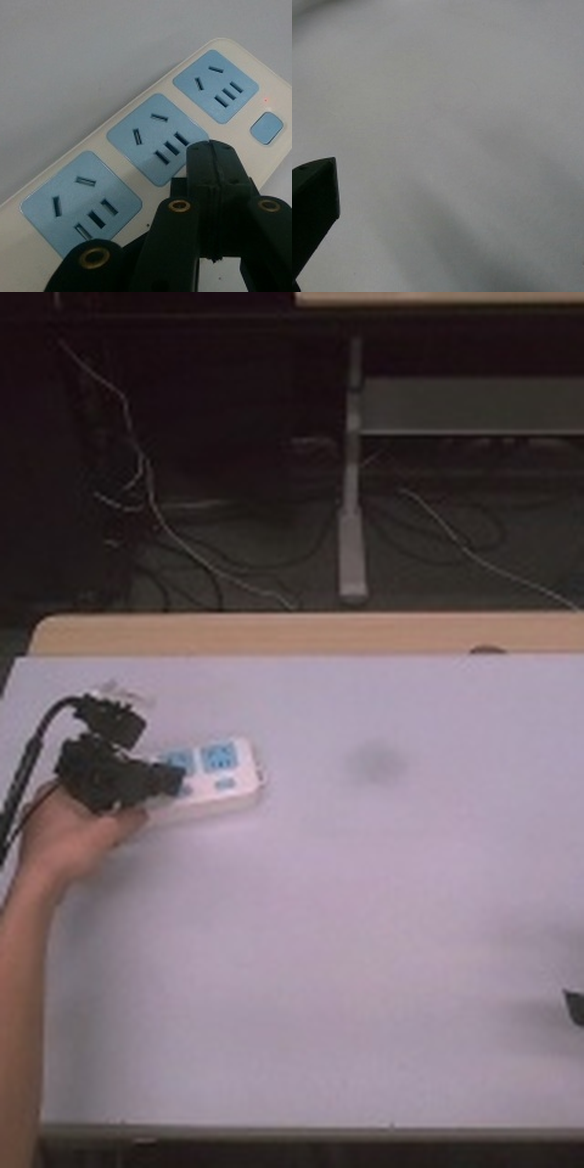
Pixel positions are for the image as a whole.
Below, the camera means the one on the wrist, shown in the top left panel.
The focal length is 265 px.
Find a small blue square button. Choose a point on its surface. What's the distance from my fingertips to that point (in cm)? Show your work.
Where the fingertips would meet: at (206, 163), depth ~ 11.4 cm
Small blue square button: at (266, 128), depth ~ 12.9 cm
Forward = object depth - fingertip depth = 12.9 - 11.4 = 1.5 cm
Right of the fingertips ~ 3.1 cm
Down from the fingertips ~ -1.6 cm
Total distance = sqrt(forward**2 + right**2 + down**2) = sqrt(1.5**2 + 3.1**2 + (-1.6)**2) = 3.8 cm
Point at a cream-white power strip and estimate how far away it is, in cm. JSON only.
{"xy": [127, 152], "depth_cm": 11.2}
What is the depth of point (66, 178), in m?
0.104
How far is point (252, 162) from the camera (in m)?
0.121
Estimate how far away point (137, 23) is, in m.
0.179
